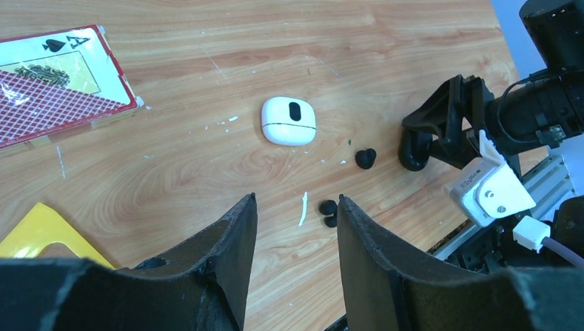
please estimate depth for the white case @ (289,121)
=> Approximately 29.0 cm
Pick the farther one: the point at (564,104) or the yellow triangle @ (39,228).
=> The point at (564,104)
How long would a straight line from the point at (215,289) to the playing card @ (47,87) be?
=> Approximately 21.1 cm
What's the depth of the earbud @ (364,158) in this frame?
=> Approximately 34.4 cm
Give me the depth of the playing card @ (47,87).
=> Approximately 20.8 cm
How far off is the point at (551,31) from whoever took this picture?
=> Approximately 21.6 cm
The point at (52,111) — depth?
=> Approximately 20.8 cm
